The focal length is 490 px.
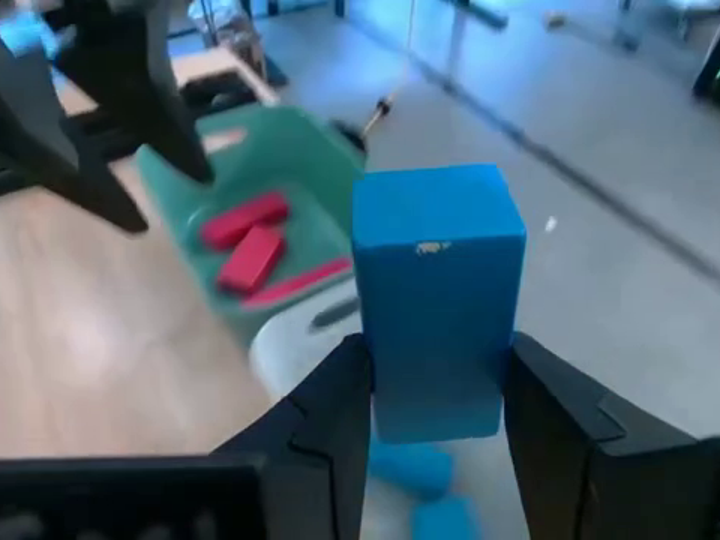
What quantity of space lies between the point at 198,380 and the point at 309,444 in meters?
0.31

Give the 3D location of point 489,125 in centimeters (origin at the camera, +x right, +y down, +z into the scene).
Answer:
(57.4, -63.8, 212.0)

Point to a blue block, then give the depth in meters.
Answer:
(437,302), 0.087 meters

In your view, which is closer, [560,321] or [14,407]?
[14,407]

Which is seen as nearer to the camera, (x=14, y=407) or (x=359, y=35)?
(x=14, y=407)

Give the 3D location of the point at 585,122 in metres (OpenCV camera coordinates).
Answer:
(1.018, -0.666, 2.135)

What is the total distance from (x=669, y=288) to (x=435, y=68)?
1.59 metres

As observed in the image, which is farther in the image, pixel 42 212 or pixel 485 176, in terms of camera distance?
pixel 42 212

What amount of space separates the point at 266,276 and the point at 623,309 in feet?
4.46

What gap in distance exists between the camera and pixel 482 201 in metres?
0.09

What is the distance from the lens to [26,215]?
0.46m

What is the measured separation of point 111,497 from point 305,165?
42.4 cm

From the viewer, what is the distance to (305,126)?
16.64 inches

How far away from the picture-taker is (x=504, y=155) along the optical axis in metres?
1.97

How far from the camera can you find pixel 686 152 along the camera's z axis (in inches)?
77.89

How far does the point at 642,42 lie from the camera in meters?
2.69

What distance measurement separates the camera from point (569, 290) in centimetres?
148.6

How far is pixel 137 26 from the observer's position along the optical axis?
0.591 ft
